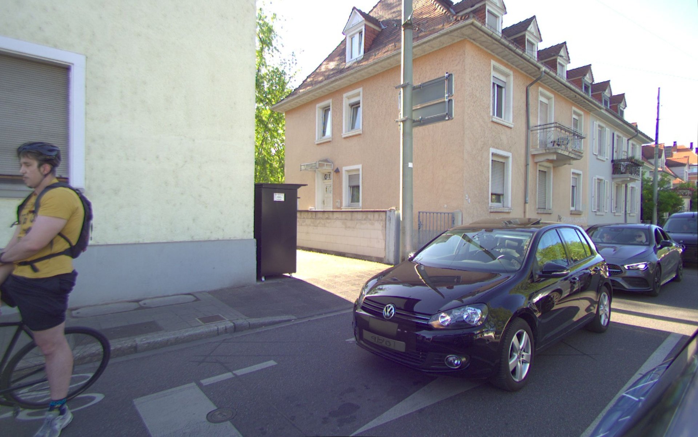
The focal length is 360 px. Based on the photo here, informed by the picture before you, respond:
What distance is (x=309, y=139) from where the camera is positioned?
19078 millimetres

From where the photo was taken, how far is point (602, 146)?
22.3 meters

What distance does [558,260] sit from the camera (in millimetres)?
4083

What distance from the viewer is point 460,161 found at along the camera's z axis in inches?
481

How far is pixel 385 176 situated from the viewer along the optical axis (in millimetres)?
14856

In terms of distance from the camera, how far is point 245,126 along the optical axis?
7.11 metres

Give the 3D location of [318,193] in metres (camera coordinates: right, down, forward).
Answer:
(-1.33, -1.02, 18.59)

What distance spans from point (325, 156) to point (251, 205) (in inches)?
441

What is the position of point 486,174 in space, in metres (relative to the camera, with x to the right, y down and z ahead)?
(5.14, -1.39, 13.02)

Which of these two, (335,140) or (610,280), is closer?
(610,280)

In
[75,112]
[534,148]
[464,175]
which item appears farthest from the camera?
[534,148]

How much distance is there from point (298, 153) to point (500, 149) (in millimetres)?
10584

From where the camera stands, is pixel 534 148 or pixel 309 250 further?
pixel 534 148

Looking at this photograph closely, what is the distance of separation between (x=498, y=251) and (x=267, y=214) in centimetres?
447

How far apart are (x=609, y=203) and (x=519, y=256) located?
23.5 meters

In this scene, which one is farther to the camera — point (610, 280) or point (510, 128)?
point (510, 128)

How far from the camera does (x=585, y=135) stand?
16.7 meters

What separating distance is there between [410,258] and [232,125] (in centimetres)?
439

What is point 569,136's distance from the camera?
15.5 meters

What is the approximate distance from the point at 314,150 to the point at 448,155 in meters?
8.08

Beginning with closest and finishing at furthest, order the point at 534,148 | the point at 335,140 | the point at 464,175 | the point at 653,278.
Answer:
the point at 653,278, the point at 464,175, the point at 534,148, the point at 335,140

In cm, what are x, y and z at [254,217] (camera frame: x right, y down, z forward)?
(-180, 6, 721)

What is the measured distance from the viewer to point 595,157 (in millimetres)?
20855
